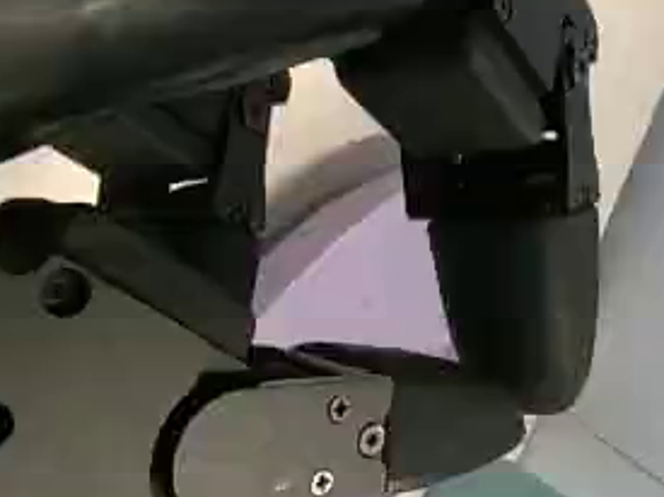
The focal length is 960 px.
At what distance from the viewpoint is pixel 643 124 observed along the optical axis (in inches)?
21.58

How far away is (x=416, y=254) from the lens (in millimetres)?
369

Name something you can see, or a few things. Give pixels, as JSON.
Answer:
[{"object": "plate", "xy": [346, 266]}]

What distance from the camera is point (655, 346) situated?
1.910 ft

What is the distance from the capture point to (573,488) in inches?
25.03

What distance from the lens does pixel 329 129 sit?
0.296 meters

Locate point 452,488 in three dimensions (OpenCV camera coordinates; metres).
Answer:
(0.067, 0.133, 0.520)

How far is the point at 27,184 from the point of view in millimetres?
221

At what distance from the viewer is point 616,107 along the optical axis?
1.627 feet

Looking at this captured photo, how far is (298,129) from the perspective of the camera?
0.929 ft

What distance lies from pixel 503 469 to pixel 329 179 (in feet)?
0.934

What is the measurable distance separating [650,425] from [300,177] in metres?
0.392

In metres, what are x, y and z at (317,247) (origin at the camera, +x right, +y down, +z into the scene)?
(-0.004, 0.000, 0.272)
